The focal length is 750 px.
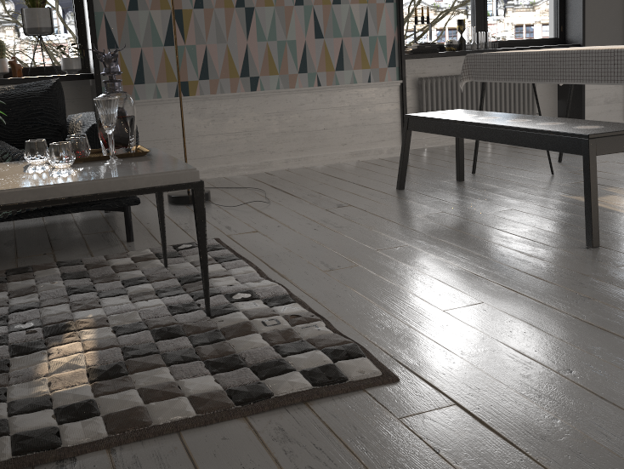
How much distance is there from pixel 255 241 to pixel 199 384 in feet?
5.18

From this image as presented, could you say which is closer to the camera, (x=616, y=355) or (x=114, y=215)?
(x=616, y=355)

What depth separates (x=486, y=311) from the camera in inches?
95.4

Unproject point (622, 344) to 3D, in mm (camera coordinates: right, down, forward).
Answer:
(868, 305, 2120)

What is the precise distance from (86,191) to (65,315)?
0.53 meters

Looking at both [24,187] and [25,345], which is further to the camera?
[25,345]

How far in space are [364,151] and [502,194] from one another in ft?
5.83

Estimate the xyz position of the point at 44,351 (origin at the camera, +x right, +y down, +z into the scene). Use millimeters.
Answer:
(-791, 342, 2268)

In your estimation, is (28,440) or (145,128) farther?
(145,128)

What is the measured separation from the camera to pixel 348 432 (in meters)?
1.73

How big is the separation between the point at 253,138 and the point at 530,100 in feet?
8.64

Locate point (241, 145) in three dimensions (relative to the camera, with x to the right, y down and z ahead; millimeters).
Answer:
(-517, -645, 5454)

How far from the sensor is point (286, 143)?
5.58 meters

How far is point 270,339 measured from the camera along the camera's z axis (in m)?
2.23

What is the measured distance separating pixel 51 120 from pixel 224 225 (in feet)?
3.48

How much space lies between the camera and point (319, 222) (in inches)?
150

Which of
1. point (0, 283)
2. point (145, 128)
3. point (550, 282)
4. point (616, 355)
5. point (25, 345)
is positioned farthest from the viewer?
point (145, 128)

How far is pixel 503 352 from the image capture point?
210 centimetres

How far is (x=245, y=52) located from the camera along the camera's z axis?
533cm

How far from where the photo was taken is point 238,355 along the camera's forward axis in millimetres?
2140

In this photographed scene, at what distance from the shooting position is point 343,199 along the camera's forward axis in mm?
4343

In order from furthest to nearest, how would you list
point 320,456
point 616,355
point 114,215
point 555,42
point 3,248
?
point 555,42, point 114,215, point 3,248, point 616,355, point 320,456

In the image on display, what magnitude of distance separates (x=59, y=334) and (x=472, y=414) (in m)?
1.33
